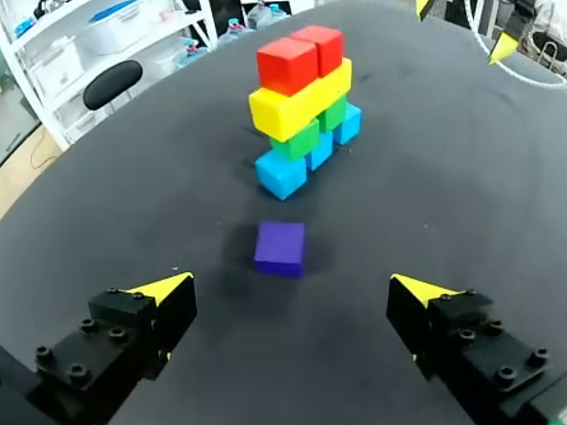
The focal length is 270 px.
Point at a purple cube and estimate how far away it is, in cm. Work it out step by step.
Location: (280, 244)
Edge pixels: (256, 246), (303, 250)
Size in pixels = √((303 − 256)² + (250 − 246)²) = 47 px
True size ≈ 3.2 cm
Depth = focal length × true size / size in pixels = 270 × 3.2 / 47 = 18.4 cm
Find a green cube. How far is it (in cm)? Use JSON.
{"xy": [301, 143], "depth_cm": 20.9}
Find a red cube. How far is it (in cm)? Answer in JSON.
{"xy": [287, 60], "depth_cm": 15.6}
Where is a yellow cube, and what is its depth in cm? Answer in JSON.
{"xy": [280, 116], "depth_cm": 17.6}
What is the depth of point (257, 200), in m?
0.235
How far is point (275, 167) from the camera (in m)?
0.216
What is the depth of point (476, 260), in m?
0.175
